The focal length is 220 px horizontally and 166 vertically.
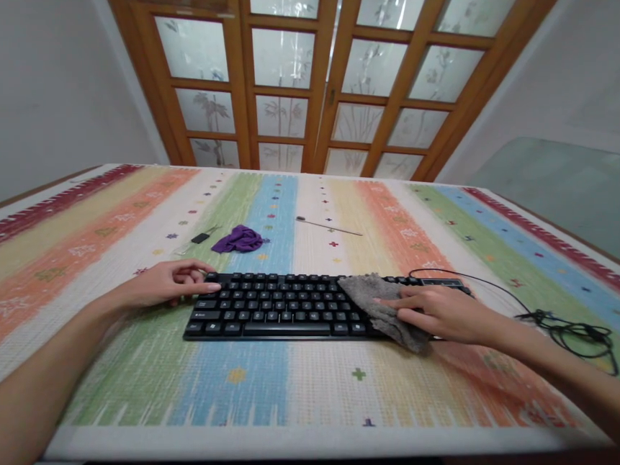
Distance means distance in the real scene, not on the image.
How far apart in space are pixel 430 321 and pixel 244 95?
2151mm

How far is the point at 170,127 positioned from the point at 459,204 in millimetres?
2139

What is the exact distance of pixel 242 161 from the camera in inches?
83.81

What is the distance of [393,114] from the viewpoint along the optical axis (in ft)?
6.07

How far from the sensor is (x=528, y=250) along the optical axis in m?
0.56

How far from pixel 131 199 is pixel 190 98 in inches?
67.23

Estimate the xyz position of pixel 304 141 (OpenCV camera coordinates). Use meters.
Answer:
(-0.056, -1.057, 2.021)

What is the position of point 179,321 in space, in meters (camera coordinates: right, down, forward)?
(-0.185, 0.168, 0.302)

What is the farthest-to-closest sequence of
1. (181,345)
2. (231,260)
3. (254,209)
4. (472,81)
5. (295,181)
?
(472,81)
(295,181)
(254,209)
(231,260)
(181,345)

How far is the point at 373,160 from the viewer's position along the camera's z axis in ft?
7.24

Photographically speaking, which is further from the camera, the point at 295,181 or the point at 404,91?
the point at 404,91

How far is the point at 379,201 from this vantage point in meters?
0.71

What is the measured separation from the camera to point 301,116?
1857mm

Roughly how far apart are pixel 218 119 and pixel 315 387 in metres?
2.24

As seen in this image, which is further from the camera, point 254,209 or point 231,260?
point 254,209

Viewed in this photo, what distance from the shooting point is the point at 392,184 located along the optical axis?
33.66 inches

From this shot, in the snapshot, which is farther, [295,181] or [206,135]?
[206,135]

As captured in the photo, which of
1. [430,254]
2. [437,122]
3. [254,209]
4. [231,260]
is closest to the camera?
[231,260]

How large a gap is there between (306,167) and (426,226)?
190.4 cm

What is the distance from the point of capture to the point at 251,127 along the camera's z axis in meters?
1.93

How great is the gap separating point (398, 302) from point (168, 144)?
2395 millimetres

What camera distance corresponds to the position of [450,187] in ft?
2.95

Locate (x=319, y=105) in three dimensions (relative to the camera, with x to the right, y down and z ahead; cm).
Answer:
(7.2, -131.0, 180.7)
